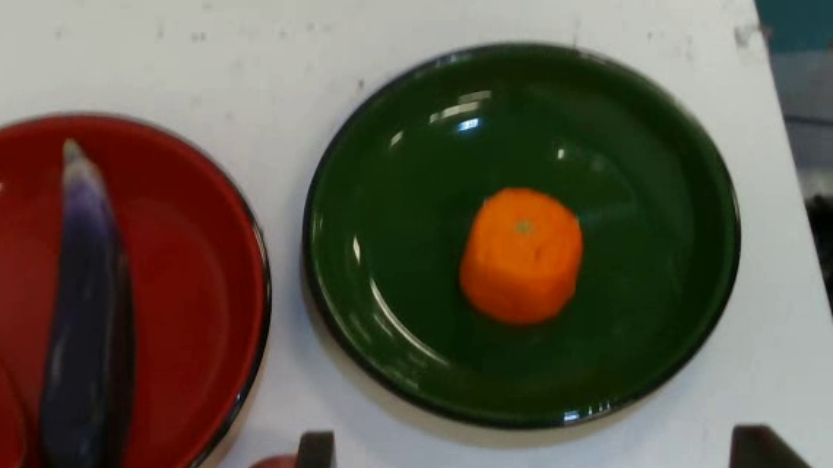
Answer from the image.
Question: Please work out how wide the green plate is. Round it. Don't use digits.
Answer: Twenty-two centimetres

Question: What does the orange measure across? Round it. Don't use digits.
Answer: Six centimetres

Question: Out of the orange and the green plate, which is closer in?
Answer: The orange

